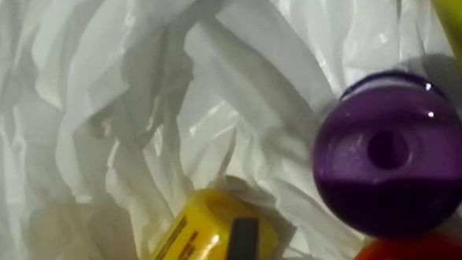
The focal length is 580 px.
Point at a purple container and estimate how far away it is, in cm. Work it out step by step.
Pixel: (391, 150)
Endpoints: (346, 223), (442, 94)
Apparent size = √((442 − 346)² + (223 − 94)²) = 161 px
Actual size ≈ 4.7 cm
Depth = focal length × actual size ÷ apparent size = 580 × 4.7 ÷ 161 = 16.9 cm
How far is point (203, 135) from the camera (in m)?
0.223
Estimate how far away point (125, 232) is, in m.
0.215
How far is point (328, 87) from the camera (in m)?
0.213
